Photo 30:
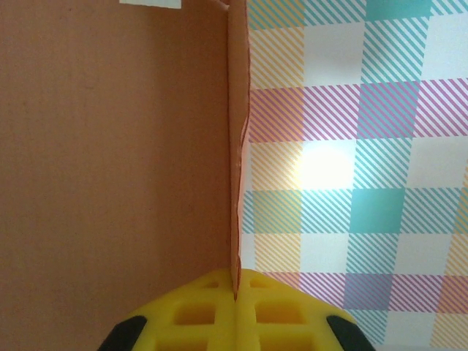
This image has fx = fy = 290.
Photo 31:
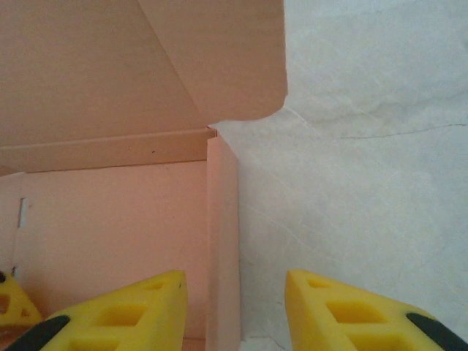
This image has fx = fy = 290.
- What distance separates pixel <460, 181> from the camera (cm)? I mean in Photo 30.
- Looks like 47.3 cm.
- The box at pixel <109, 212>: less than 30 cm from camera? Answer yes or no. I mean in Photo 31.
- yes
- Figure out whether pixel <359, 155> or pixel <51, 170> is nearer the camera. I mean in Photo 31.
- Should be pixel <359, 155>.
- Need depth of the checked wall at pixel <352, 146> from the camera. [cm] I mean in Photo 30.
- Looks like 47.6 cm.
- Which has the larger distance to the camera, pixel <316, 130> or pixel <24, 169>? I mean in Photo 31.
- Pixel <24, 169>, it's more distant.
